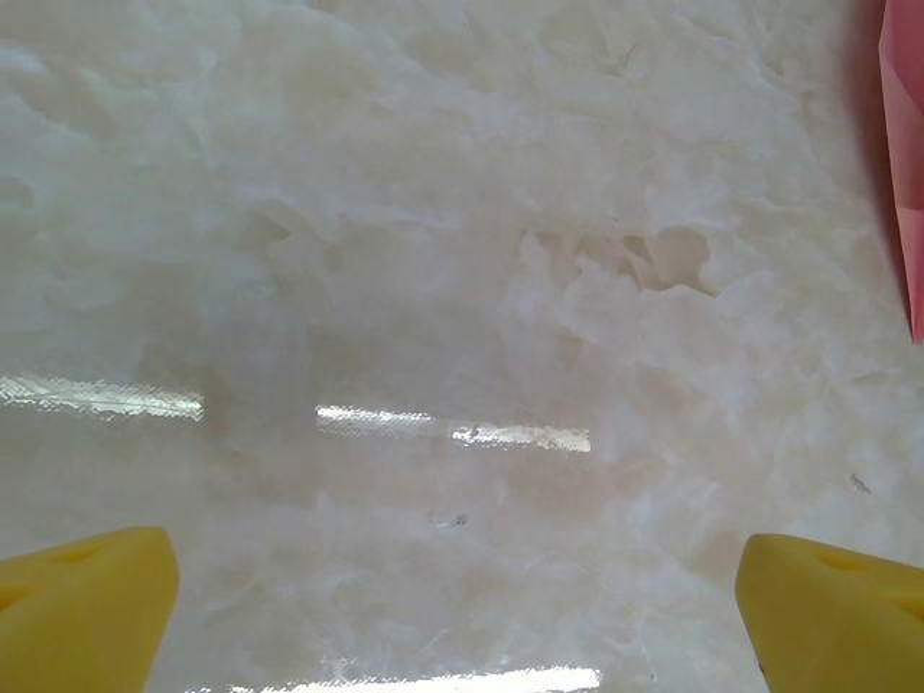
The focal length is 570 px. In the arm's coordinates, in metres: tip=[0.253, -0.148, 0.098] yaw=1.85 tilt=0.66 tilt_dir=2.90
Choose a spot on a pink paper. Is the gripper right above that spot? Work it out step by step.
Pink paper: at (910, 173)
Going straight down, the gripper lands at: (353, 490)
Error right in the image ~ 0.242 m
Error up in the image ~ 0.132 m
Image right, in the arm's axes = (cos(yaw), sin(yaw)) = (cos(1.85), sin(1.85)) = (-0.276, 0.961)
Image up, in the arm's axes = (-sin(yaw), cos(yaw)) = (-0.961, -0.276)
Move = error right * image right + error up * image up = 0.242 * (-0.276, 0.961) + 0.132 * (-0.961, -0.276) = (-0.194, 0.196) m
New position = tip + move = (0.253, -0.148) + (-0.194, 0.196) = (0.059, 0.048) m
Length of the move = sqrt((-0.194)**2 + 0.196**2) = 0.276 m
Lined up (within 0.02 m)? 0.276 >= 0.02, so no
